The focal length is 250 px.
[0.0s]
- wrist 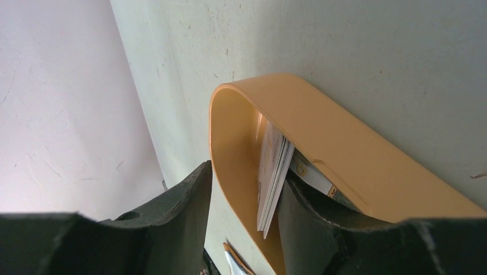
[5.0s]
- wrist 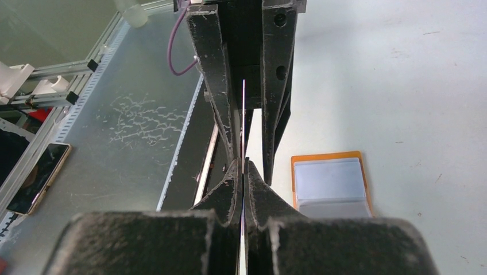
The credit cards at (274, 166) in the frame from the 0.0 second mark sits 132 mm from the camera.
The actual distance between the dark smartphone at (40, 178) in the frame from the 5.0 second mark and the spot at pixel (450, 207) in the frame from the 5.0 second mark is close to 736 mm.
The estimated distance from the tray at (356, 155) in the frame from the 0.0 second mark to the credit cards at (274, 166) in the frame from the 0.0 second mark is 48 mm.
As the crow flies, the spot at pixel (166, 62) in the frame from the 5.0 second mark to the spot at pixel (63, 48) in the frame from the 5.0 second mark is 1109 mm.
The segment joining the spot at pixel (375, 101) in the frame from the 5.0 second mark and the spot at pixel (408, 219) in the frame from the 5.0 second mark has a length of 190 mm.
